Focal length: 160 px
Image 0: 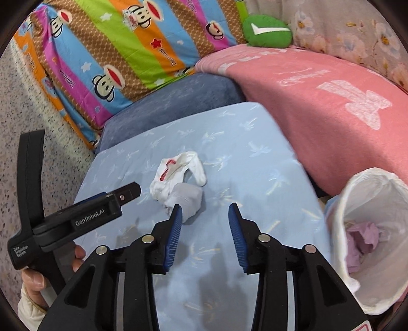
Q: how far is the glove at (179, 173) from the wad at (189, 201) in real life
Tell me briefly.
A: approx 8.7 cm
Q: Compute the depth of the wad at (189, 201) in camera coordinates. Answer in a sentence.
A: Its depth is about 22.0 cm.
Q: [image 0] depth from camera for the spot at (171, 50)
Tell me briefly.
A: Roughly 70.8 cm.
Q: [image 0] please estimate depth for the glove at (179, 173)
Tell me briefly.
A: Around 29.3 cm.
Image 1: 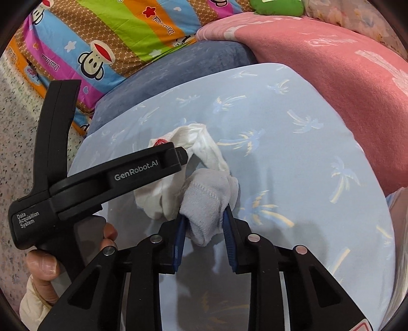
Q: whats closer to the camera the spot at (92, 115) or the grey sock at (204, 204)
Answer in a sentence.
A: It's the grey sock at (204, 204).
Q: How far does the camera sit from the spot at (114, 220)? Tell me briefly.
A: 18.4 cm or so.
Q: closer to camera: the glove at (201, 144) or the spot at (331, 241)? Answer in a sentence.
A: The spot at (331, 241) is the nearer one.
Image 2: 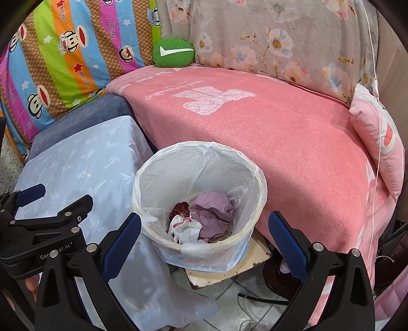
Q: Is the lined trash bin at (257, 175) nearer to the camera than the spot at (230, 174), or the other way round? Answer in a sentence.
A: It looks like the lined trash bin at (257, 175) is nearer.
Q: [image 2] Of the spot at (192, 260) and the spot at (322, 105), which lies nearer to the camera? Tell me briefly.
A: The spot at (192, 260), by the look of it.
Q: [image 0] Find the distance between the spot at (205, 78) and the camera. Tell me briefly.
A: Somewhere near 72.3 cm.
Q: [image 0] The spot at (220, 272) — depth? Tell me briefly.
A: About 18.0 cm from the camera.
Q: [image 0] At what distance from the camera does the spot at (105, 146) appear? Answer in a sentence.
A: It's about 59.9 cm away.
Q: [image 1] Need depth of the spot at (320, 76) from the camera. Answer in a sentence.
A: The spot at (320, 76) sits about 23.0 cm away.
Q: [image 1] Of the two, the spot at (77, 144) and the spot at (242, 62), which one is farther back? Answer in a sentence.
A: The spot at (77, 144) is more distant.
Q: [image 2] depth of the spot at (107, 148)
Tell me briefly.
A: About 39.4 cm from the camera.
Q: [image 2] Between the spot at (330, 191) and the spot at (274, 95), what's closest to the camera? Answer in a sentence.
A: It looks like the spot at (330, 191) is nearer.
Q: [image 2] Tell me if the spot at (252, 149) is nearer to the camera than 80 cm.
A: Yes.
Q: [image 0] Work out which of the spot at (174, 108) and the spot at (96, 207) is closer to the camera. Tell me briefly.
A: Should be the spot at (96, 207).
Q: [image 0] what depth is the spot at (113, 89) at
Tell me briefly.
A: Estimated at 70.9 cm.
